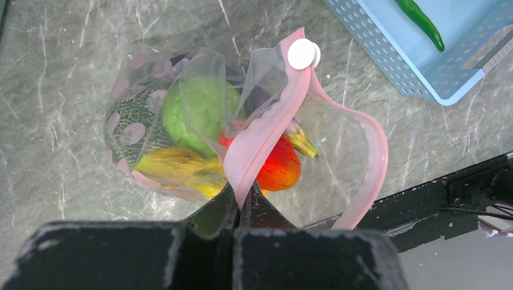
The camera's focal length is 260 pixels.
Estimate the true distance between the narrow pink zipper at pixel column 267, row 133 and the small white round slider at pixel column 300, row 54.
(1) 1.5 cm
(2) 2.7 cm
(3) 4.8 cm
3
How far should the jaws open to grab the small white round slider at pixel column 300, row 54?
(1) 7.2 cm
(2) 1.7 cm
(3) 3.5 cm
2
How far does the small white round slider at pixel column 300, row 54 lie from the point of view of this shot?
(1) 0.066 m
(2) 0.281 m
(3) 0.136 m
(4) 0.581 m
3
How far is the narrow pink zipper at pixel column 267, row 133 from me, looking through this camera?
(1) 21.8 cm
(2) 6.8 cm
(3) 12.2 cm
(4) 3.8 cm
3
